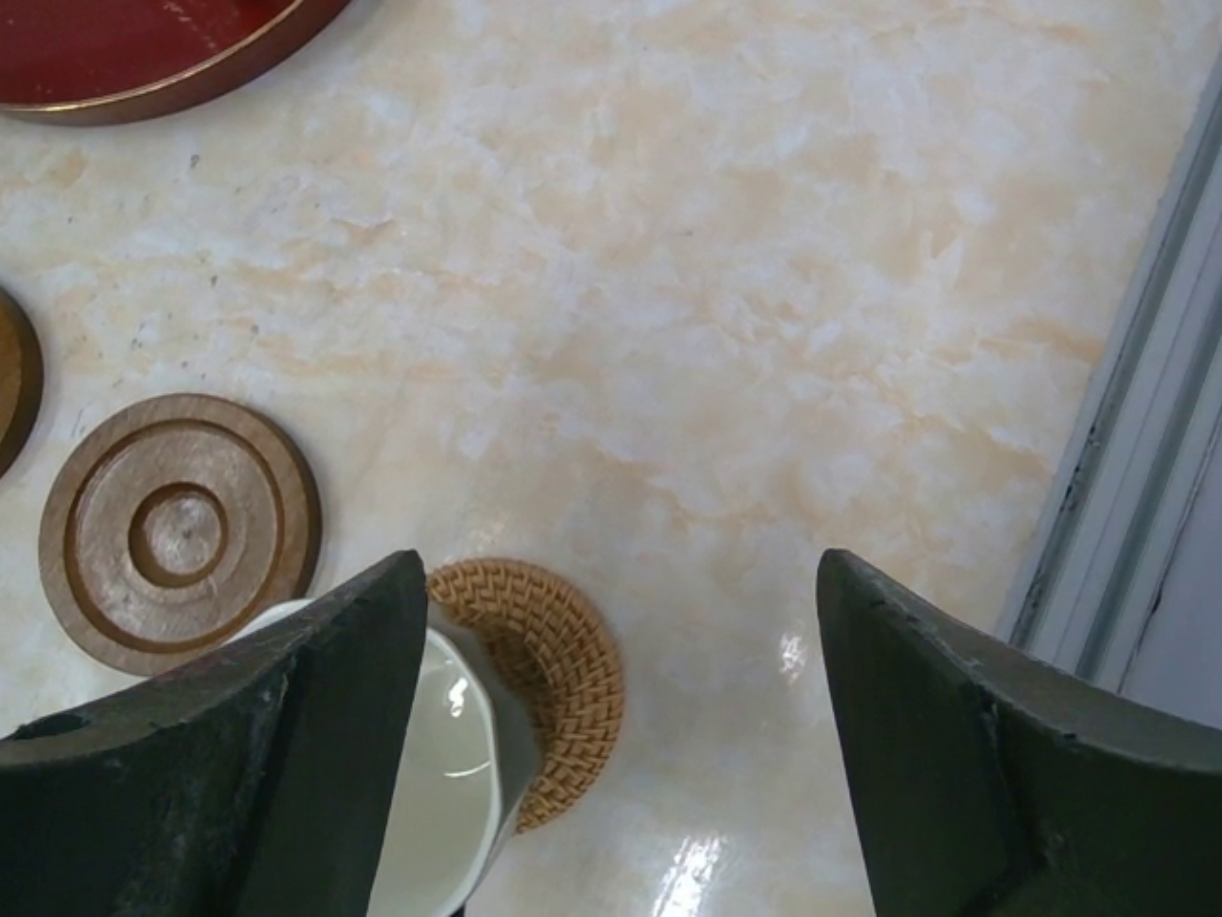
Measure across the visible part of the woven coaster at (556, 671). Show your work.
Real span: about 9.0 cm
Edge pixels: (501, 559), (586, 792)
Span in pixels = sqrt((586 - 501)^2 + (792 - 559)^2) = 248 px
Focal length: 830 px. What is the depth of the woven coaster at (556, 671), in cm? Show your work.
Distance = focal length * real span / span in pixels = 830 * 9.0 / 248 = 30.1 cm
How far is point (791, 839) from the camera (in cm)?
29.3
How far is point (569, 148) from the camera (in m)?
0.342
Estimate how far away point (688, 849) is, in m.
0.295
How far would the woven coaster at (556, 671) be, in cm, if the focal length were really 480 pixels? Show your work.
Distance = focal length * real span / span in pixels = 480 * 9.0 / 248 = 17.4 cm
